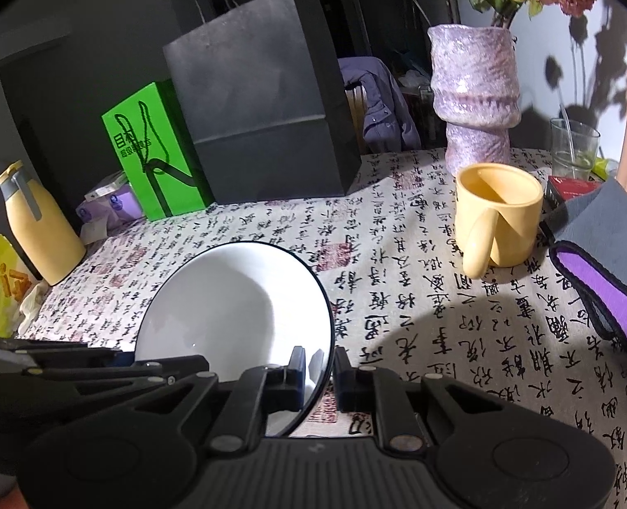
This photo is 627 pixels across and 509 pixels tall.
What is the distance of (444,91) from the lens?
357mm

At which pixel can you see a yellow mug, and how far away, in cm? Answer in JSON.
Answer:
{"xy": [498, 214], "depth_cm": 23.8}

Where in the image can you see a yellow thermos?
(37, 227)

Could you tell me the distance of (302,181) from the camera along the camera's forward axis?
18.37 inches

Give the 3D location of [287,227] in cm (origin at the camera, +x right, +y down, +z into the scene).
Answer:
(-3.6, -3.8, 43.3)

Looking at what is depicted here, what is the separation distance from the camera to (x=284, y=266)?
0.15m

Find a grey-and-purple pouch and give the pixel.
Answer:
(596, 264)

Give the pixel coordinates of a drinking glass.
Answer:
(571, 149)

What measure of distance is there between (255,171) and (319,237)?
17.9cm

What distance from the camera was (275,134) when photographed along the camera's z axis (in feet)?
1.41

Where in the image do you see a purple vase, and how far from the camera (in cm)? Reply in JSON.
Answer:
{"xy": [474, 95], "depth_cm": 32.4}

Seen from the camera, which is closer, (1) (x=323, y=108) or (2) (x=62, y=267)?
(1) (x=323, y=108)

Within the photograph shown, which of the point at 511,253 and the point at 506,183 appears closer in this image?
the point at 511,253

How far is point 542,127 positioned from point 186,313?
3.295 feet

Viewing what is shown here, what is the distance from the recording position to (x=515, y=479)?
1.36 inches

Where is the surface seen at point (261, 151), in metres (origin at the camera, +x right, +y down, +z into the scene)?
(-0.081, -0.163, 0.457)

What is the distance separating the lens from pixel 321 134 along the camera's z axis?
0.41m

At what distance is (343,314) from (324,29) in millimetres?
408

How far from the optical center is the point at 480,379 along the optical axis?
0.638ft

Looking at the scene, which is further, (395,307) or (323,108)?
(323,108)

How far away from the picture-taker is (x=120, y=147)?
0.51 metres

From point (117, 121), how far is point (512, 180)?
0.67 m
